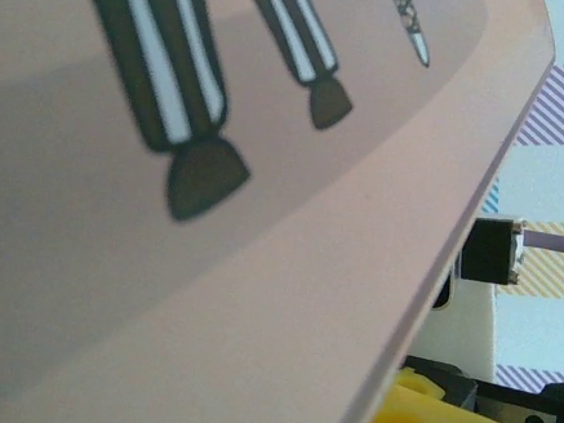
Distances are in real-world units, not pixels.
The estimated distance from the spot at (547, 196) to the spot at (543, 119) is 87 mm.
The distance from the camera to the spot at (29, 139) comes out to 28 mm.
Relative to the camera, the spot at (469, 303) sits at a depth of 181 mm.
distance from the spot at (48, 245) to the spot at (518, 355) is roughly 673 mm
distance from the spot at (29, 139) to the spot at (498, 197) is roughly 629 mm
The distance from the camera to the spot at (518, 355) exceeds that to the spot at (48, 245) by 583 mm.
